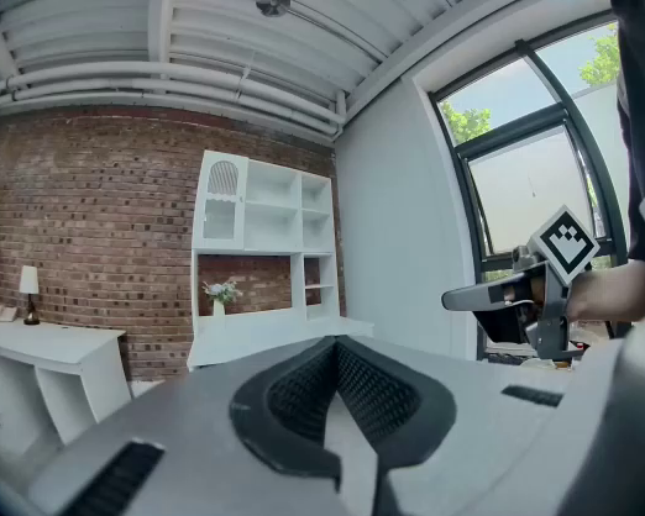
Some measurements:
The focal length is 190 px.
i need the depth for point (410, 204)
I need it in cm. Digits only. 127.3
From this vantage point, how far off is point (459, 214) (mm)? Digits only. 1008
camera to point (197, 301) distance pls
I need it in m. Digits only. 1.133
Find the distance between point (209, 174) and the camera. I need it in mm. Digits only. 1046
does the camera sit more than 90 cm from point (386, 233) Yes
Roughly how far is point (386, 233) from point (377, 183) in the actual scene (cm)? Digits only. 48.0
